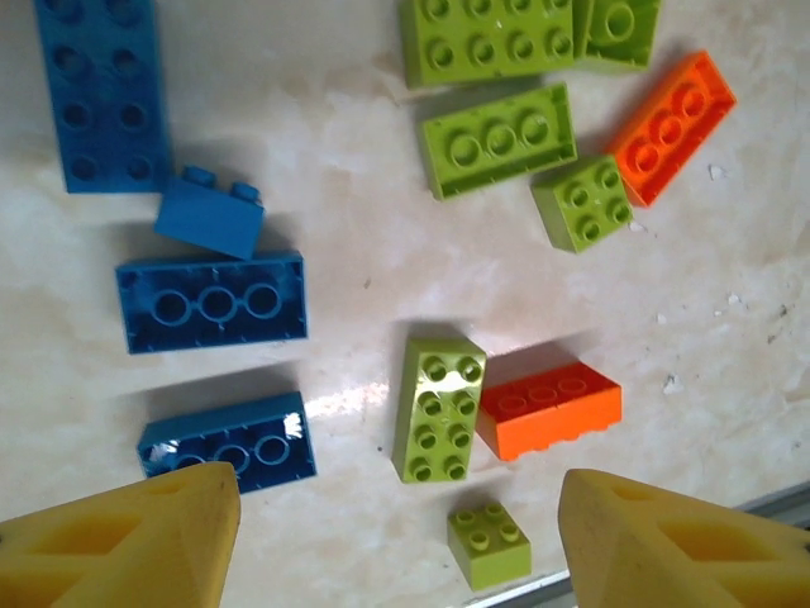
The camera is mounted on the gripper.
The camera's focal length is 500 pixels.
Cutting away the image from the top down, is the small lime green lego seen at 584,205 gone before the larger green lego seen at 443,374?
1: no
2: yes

2

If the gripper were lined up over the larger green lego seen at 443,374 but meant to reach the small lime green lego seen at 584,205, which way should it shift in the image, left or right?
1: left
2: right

2

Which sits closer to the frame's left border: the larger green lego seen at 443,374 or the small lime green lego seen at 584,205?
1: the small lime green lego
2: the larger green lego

2

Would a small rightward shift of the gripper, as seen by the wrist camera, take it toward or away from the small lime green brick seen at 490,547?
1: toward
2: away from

1

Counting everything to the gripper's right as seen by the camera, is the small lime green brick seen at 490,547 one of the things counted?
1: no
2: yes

2

